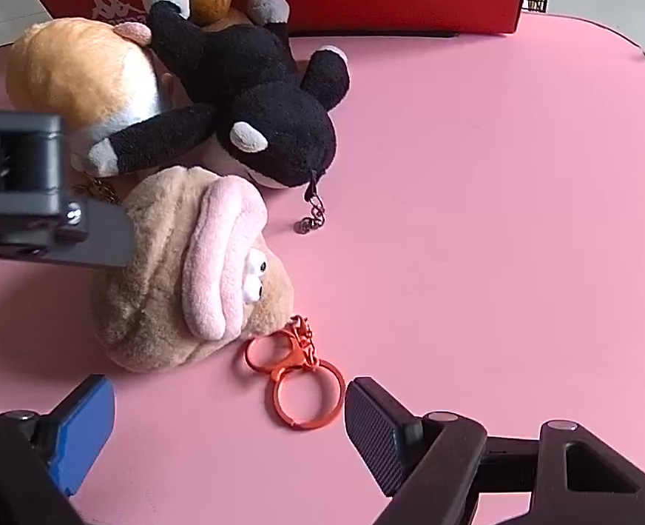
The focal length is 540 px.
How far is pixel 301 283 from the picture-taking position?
243 millimetres

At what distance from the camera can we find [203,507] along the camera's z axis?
19.1cm

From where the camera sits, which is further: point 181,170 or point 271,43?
point 271,43

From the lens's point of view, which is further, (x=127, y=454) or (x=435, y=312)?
(x=435, y=312)

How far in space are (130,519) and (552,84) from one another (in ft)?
1.054

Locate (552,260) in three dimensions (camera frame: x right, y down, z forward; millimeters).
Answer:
(107, -1, 240)

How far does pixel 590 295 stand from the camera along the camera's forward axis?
229mm

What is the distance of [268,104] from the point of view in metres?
0.233

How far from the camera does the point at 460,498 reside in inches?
2.80

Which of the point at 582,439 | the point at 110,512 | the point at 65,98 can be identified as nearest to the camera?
the point at 582,439

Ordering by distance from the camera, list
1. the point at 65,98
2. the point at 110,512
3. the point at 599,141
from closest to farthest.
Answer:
the point at 110,512
the point at 65,98
the point at 599,141

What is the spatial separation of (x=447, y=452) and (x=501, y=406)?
134mm

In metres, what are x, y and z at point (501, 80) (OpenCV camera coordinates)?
(0.112, -0.108, 0.311)

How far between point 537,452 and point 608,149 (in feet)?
0.804

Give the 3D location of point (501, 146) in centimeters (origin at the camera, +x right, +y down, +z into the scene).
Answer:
(9.7, -6.0, 28.1)

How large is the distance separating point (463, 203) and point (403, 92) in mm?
86

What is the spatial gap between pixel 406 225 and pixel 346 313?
2.10 inches

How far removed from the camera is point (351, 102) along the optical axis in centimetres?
30.5

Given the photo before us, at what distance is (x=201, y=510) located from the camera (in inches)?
7.47

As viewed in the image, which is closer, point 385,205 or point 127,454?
point 127,454

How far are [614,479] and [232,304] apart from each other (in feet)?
0.452

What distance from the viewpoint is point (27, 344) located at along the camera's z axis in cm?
23.2

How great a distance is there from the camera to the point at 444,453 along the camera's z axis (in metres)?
0.085
